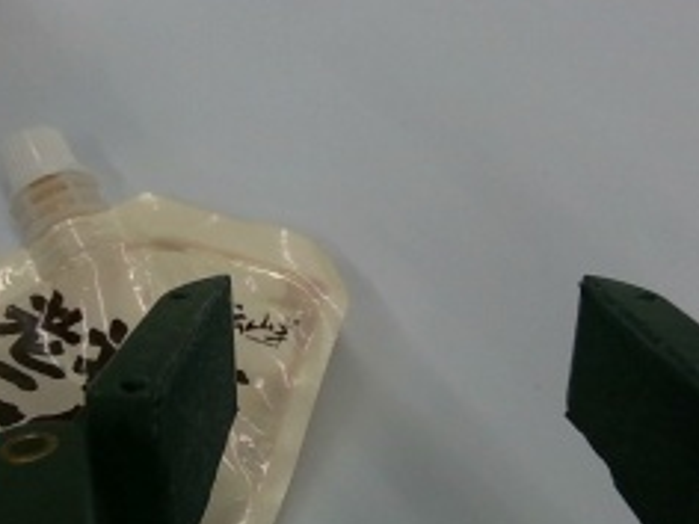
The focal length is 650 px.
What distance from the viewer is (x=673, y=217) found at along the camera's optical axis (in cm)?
19.1

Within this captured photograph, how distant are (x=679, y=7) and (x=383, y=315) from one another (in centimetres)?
17.7

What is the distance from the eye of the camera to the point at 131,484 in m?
0.07

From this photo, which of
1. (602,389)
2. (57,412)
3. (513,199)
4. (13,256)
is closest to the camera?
(602,389)

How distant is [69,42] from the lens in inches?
7.91

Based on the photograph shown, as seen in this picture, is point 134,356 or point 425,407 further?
point 425,407

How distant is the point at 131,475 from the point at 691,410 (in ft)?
0.20

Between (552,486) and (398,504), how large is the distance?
0.120 feet

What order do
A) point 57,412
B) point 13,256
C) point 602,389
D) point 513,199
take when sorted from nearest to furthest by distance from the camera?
1. point 602,389
2. point 57,412
3. point 13,256
4. point 513,199

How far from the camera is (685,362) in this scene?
7.3 cm

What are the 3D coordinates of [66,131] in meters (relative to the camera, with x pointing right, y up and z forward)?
(-0.080, 0.037, 0.183)

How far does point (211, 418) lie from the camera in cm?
8.4

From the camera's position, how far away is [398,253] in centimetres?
17.5

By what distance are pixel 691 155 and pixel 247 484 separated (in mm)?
168

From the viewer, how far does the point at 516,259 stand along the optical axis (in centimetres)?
17.8

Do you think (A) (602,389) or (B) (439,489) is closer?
(A) (602,389)

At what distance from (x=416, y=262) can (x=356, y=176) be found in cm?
3.2

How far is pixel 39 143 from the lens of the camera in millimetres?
162

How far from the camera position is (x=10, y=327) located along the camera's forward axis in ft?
0.47

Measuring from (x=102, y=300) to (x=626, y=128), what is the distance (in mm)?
166

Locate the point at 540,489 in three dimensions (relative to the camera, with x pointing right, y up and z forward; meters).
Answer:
(0.044, -0.053, 0.146)

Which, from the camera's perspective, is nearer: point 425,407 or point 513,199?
point 425,407

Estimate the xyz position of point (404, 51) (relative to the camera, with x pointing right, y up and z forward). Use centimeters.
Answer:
(1.8, 6.9, 21.4)
